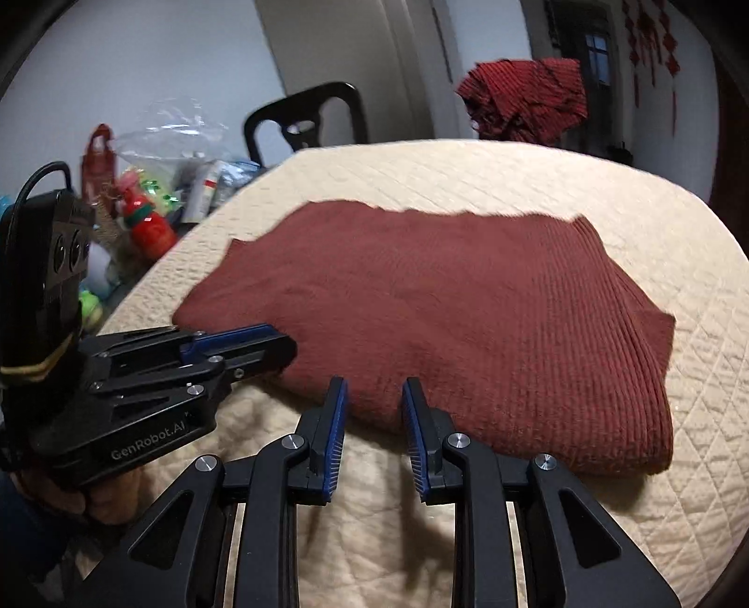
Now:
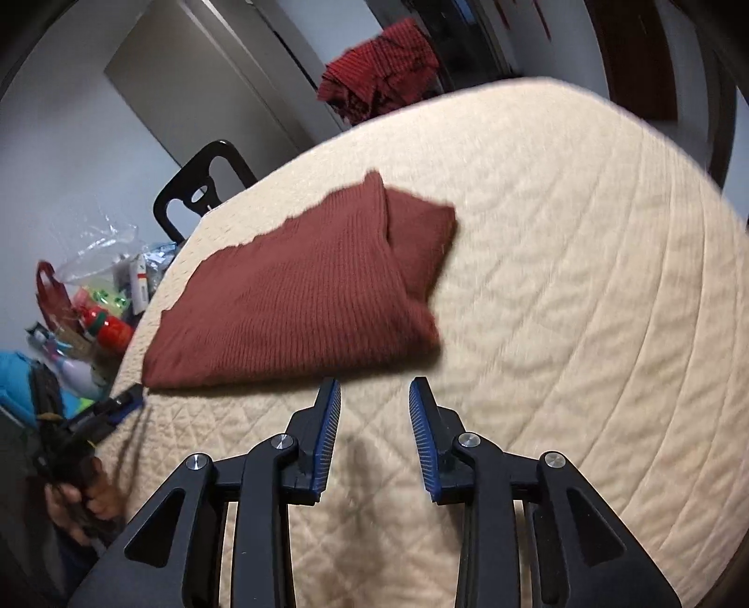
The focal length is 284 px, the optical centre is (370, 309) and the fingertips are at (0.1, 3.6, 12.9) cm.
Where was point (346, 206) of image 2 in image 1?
[561, 240]
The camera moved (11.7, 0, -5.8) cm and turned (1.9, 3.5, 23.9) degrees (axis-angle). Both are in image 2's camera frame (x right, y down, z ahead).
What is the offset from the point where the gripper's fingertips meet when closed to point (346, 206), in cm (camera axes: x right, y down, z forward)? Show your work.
In image 1: (561, 240)
Lens distortion: too large to triangulate
Depth by eye ≈ 23.3 cm
Right of the camera ≈ -2.1 cm
Down from the camera ≈ -8.9 cm
From the fingertips = (right, down, depth) - fingertips = (-2.1, -8.9, 23.3) - (0.1, 3.6, 12.9) = (-2.2, -12.5, 10.4) cm
Between the fingers? no
